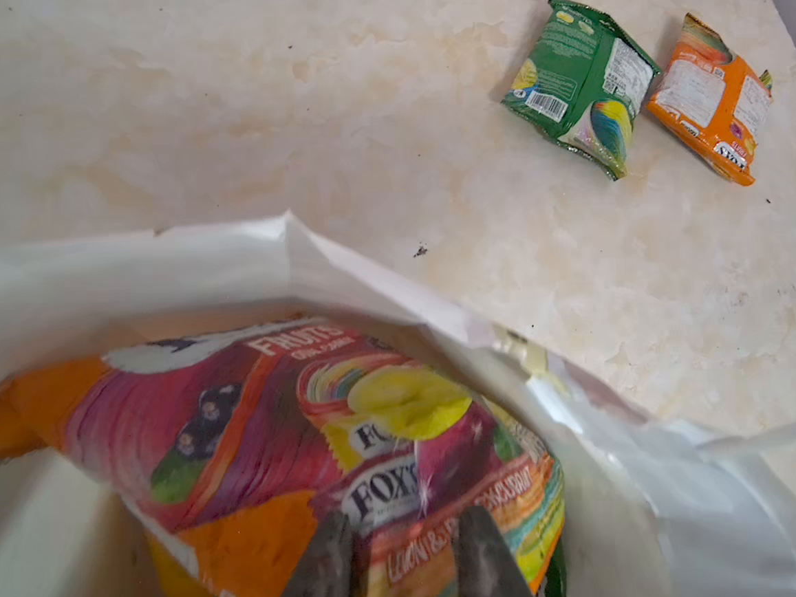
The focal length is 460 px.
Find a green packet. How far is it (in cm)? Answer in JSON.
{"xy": [580, 85], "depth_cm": 43.3}
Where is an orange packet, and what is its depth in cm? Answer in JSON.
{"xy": [711, 98], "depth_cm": 48.1}
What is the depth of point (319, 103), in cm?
40.1
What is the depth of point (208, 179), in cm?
36.0
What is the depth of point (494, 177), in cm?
42.4
